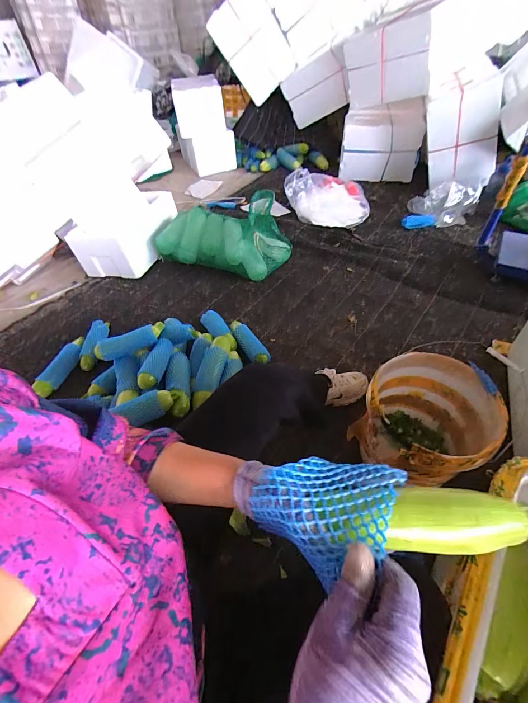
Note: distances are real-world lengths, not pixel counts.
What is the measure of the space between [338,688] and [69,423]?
264 mm

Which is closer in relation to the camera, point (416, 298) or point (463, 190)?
point (416, 298)

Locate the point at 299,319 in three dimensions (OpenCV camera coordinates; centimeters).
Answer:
(12.6, -11.3, 111.3)

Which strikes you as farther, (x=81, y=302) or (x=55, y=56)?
(x=55, y=56)

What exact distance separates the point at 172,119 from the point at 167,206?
99.5 cm

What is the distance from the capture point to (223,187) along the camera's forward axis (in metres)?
1.82

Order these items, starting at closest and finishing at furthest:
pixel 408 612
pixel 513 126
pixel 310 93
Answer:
pixel 408 612, pixel 513 126, pixel 310 93

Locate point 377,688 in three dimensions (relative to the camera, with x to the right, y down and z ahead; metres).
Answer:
(0.070, 0.208, 0.186)

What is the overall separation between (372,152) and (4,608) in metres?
2.13

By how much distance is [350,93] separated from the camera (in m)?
1.79

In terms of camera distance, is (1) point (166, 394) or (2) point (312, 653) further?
(1) point (166, 394)

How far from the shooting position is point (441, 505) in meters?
0.28

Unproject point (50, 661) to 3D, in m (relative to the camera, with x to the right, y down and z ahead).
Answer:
(-0.123, 0.178, 0.174)

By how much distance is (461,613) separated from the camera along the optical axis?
0.33 metres

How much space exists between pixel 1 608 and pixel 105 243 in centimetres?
136.0

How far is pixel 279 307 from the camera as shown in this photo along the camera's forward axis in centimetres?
117.2

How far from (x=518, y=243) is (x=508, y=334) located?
41.0cm

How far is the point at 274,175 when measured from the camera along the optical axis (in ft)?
6.51

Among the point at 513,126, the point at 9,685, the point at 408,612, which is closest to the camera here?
the point at 9,685

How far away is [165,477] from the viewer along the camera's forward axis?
35.4cm

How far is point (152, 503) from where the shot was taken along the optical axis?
11.38 inches

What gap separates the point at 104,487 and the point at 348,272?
122.3 cm

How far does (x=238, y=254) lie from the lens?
4.182 feet
